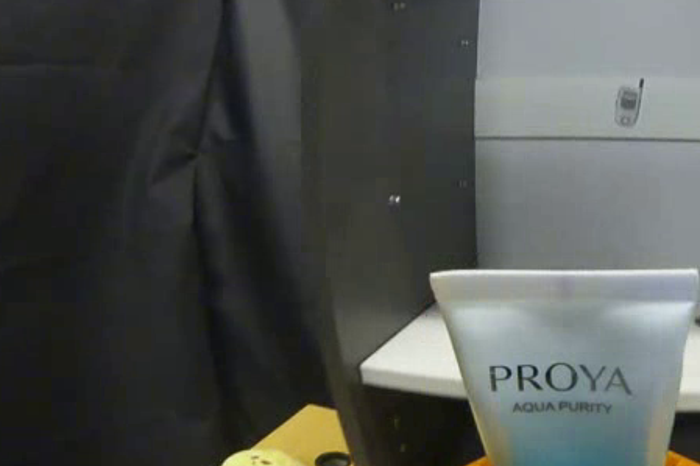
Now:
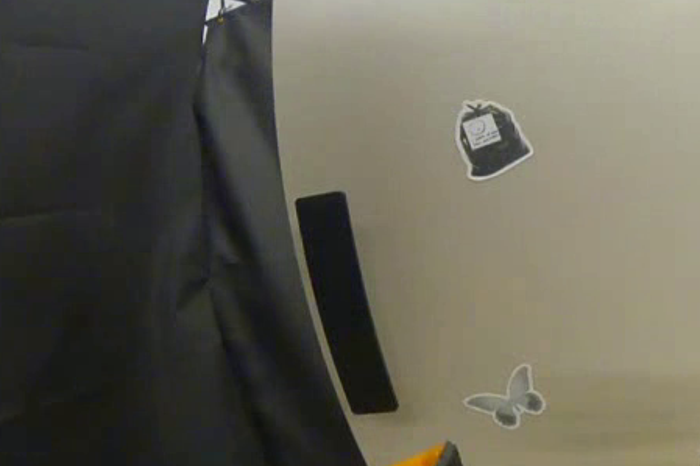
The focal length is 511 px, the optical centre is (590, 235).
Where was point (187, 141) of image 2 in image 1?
[208, 12]
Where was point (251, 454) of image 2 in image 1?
[199, 353]
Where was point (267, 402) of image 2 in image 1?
[228, 300]
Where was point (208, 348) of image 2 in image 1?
[176, 231]
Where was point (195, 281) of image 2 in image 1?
[180, 155]
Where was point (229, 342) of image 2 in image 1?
[202, 227]
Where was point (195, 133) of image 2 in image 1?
[218, 5]
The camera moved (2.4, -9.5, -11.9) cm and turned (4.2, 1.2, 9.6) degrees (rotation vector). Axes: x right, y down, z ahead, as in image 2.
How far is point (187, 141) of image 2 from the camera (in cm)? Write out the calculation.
Match in image 1: (208, 12)
Lens distortion: too large to triangulate
Depth ≈ 88.6 cm
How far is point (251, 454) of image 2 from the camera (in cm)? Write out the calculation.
Match in image 1: (199, 353)
Lens distortion: too large to triangulate
Depth ≈ 81.1 cm
